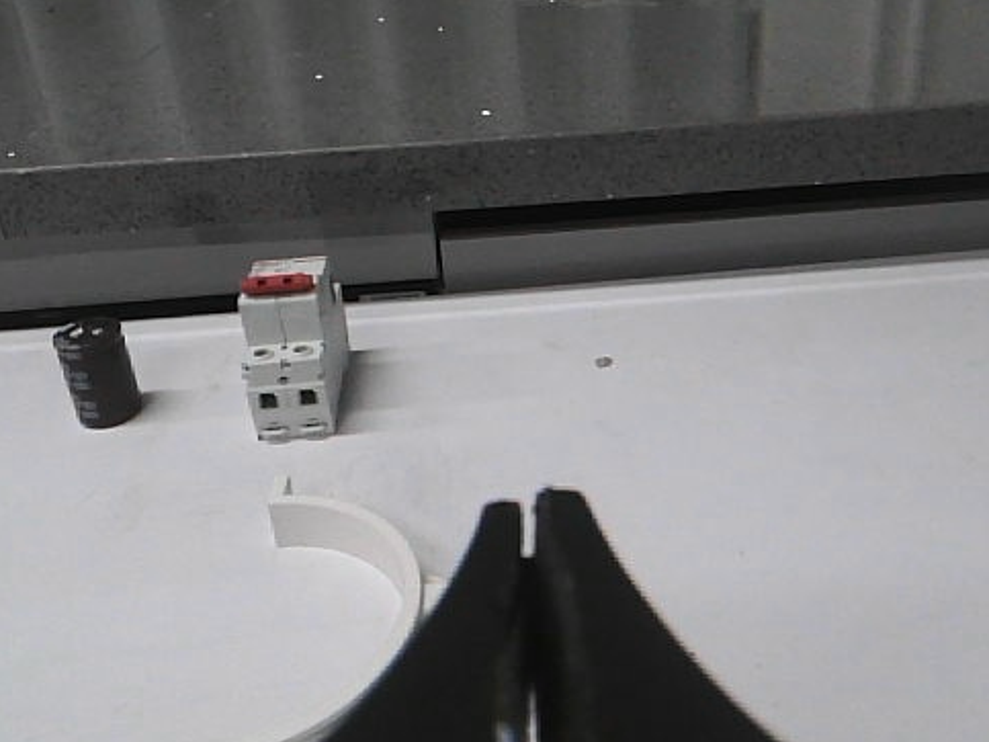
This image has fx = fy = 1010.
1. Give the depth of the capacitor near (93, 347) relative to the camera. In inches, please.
18.6 inches
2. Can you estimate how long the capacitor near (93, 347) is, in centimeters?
5.3 centimeters
